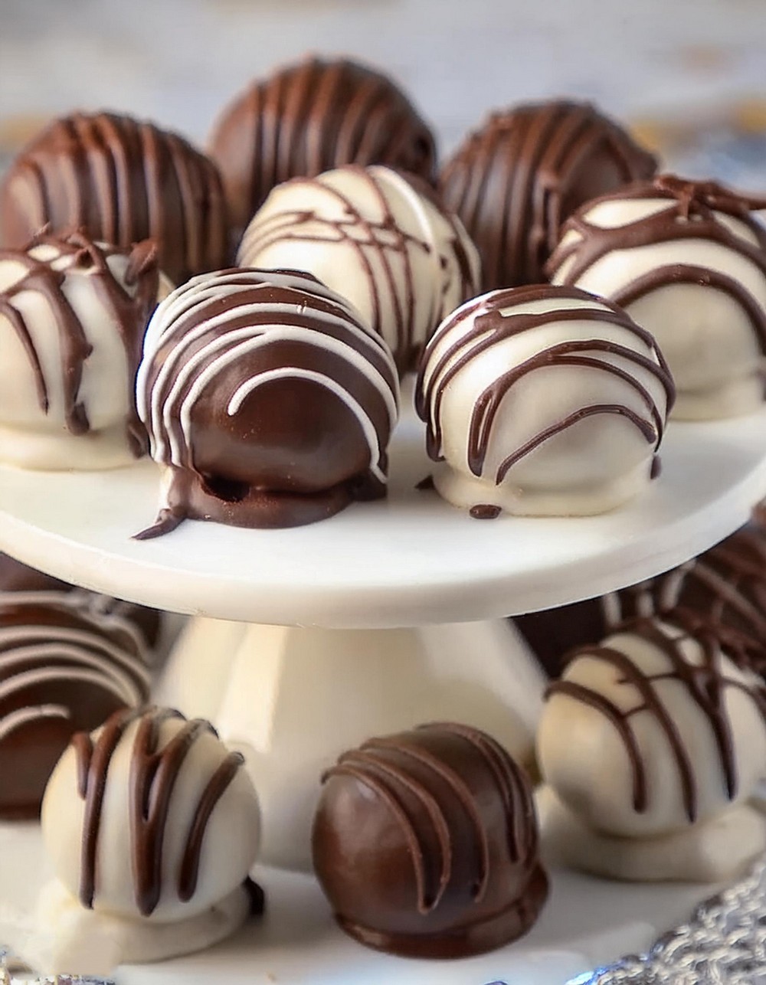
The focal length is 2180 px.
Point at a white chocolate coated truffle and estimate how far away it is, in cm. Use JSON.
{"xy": [541, 403], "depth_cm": 27.5}
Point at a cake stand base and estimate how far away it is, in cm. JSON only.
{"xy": [342, 700], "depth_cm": 31.8}
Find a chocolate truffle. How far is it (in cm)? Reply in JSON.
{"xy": [264, 401], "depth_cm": 27.2}
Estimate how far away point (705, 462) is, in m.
0.300
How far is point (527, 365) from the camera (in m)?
0.274
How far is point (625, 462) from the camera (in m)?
0.280
